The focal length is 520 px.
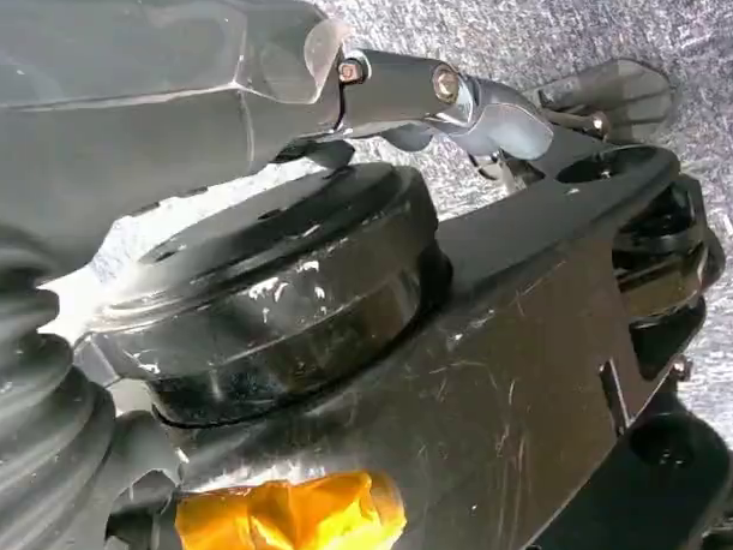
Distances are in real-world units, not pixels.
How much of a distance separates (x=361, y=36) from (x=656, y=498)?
2.184ft

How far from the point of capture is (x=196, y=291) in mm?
135

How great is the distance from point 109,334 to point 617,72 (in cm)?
62.8

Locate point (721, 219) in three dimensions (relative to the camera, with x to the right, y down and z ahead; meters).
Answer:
(0.462, -0.073, 0.625)

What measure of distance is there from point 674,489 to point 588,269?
0.205 m

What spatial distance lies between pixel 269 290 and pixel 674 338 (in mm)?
196

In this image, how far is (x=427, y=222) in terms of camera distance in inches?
6.26

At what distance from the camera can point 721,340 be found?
27.98 inches

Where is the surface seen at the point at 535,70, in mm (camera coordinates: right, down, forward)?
(216, -261, 642)

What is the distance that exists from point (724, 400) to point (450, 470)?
0.823m

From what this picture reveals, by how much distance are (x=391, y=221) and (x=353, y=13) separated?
673 mm

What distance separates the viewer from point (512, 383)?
166 millimetres

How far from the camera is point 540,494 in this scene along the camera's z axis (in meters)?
0.177

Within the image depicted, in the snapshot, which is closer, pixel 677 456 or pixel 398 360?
pixel 398 360

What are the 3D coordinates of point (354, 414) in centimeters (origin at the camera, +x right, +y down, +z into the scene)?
(-0.3, 3.8, 14.0)

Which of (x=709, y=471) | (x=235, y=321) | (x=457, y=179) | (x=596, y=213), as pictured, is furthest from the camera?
(x=457, y=179)

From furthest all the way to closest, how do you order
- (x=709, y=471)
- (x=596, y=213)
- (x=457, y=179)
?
(x=457, y=179) > (x=709, y=471) > (x=596, y=213)

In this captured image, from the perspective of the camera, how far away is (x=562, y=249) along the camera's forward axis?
6.98 inches

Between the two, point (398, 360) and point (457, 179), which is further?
point (457, 179)

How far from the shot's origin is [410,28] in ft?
2.276

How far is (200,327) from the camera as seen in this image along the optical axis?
0.133 meters

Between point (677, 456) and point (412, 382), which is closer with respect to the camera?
point (412, 382)

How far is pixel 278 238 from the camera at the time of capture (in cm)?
13.9
